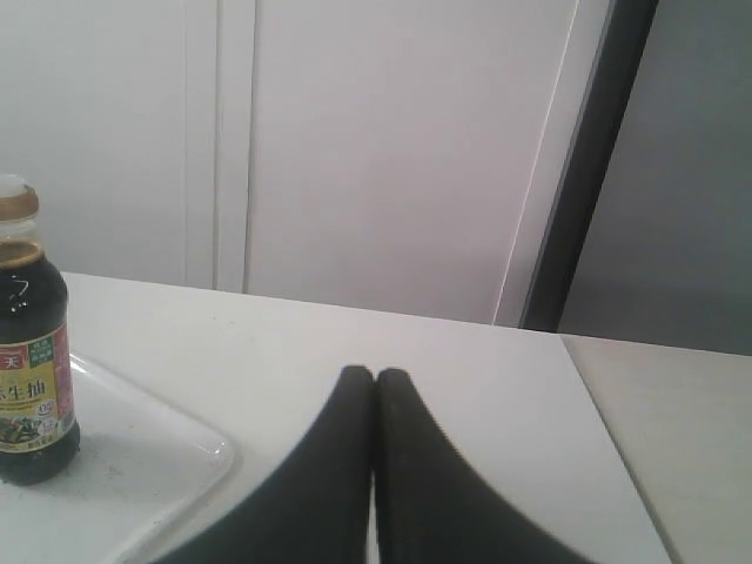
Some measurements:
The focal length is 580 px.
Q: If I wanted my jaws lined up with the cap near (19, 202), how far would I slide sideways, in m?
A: left: 0.228 m
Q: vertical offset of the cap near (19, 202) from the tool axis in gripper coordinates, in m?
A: down: 0.028 m
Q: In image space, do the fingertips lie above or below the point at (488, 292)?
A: below
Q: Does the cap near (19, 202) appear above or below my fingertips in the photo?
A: above
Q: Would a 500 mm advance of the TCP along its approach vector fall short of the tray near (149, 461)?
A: no
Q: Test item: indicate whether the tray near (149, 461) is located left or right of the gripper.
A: left
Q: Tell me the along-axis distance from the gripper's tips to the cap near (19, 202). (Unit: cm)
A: 27.2 cm
